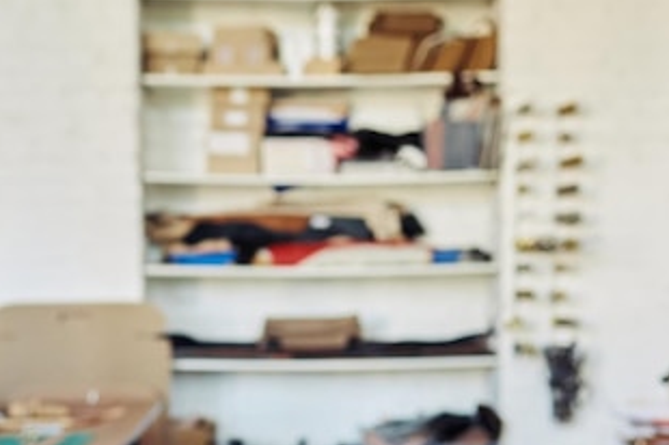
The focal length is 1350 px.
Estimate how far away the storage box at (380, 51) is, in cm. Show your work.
Edges: (347, 52), (411, 57)
Physical size: about 24.6 cm
Size in the image = sqrt((411 - 347)^2 + (57 - 52)^2) = 64 px
Distance = focal length * physical size / size in the image = 1350 * 24.6 / 64 = 518.9 cm
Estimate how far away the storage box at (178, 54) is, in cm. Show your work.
Edges: (143, 51), (206, 51)
Physical size: about 24.1 cm
Size in the image = 206 - 143 = 63 px
Distance = focal length * physical size / size in the image = 1350 * 24.1 / 63 = 516.4 cm
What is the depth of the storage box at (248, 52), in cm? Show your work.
Edges: (205, 68), (282, 68)
Physical size: about 29.5 cm
Size in the image = 282 - 205 = 77 px
Distance = focal length * physical size / size in the image = 1350 * 29.5 / 77 = 517.2 cm
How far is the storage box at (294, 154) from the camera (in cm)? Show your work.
Edges: (261, 157), (335, 157)
Physical size: about 28.7 cm
Size in the image = 335 - 261 = 74 px
Distance = focal length * physical size / size in the image = 1350 * 28.7 / 74 = 523.6 cm
